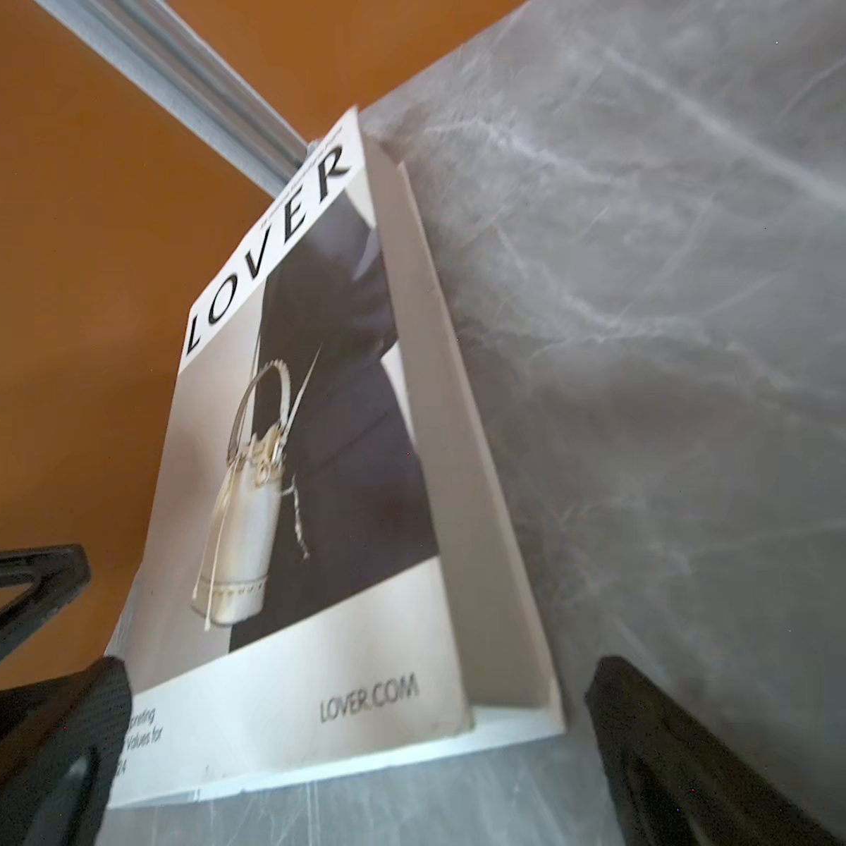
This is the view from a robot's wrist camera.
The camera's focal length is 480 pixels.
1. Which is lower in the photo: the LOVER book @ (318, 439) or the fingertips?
the fingertips
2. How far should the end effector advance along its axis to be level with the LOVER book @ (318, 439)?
around 75 mm
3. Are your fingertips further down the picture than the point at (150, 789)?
no
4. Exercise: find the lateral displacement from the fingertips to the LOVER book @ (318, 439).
11 mm left
